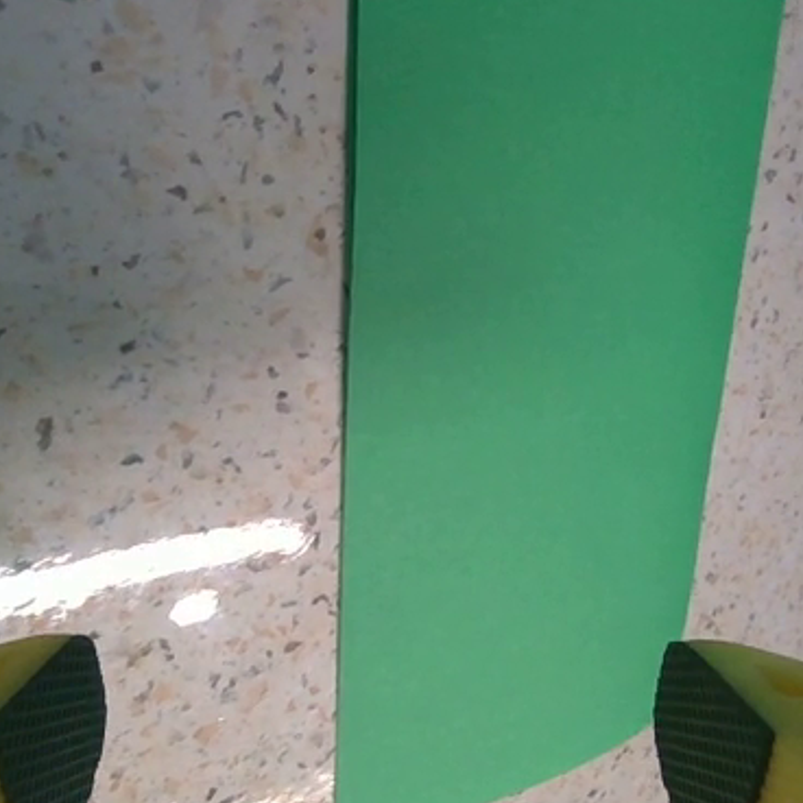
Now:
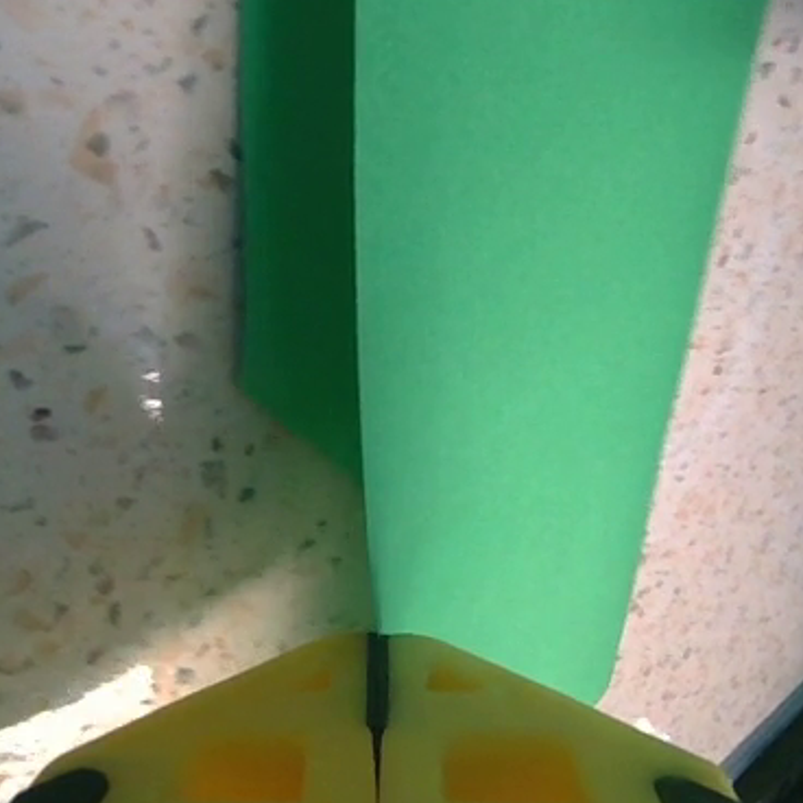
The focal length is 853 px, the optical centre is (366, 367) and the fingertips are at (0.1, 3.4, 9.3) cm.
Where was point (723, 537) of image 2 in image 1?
[792, 574]
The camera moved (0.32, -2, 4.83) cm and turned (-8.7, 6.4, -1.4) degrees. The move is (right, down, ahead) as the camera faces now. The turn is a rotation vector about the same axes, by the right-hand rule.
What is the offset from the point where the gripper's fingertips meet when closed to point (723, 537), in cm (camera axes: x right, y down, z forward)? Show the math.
Match in image 1: (792, 574)
Lens distortion: small
Without the rotation = (792, 574) rotated by (8.7, -6.4, 1.4) degrees = (667, 443)
Parallax in y = 443 - 537 = -94 px
Pixels from centre = 443 - 367 = 76 px
Depth = (focal length · move down - pixels from centre · move ahead) / parallax = (853 · (-2) - 76 · 4.83) / (-94) = (-1706 - 367.08) / (-94) = -2073.08 / (-94) = 22.1 cm
Right of the camera = (x - centre x) · depth / focal length = (723 - 366) · 22.1 / 853 = 9.2 cm
Down from the camera = (y - centre y) · depth / focal length = (537 - 367) · 22.1 / 853 = 4.4 cm
From the fingertips = (right, down, depth) - fingertips = (9.2, 4.4, 22.1) - (0.1, 3.4, 9.3) = (9.1, 1.0, 12.8) cm
If I closed now, would that point be between the fingertips? no
